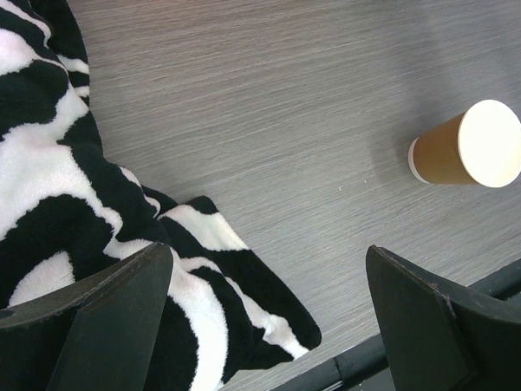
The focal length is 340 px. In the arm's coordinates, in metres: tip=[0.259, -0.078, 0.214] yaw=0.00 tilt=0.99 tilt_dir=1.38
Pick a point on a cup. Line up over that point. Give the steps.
Cup: pixel (478, 147)
Going straight down, the gripper lands at: (215, 244)
Gap right in the picture ≈ 0.245 m
Gap up in the picture ≈ 0.093 m
Picture right, in the arm's axes = (cos(yaw), sin(yaw)) = (cos(0.00), sin(0.00)) = (1.000, 0.000)
Picture up, in the arm's axes = (-sin(yaw), cos(yaw)) = (0.000, 1.000)
Move = gap right × picture right + gap up × picture up = 0.245 × (1.000, 0.000) + 0.093 × (0.000, 1.000) = (0.245, 0.093) m
New position = tip + move = (0.259, -0.078) + (0.245, 0.093) = (0.504, 0.015) m
Distance to move = √(0.245² + 0.093²) = 0.262 m
Lined up before the move (within 0.02 m)? 0.262 ≥ 0.02, so no
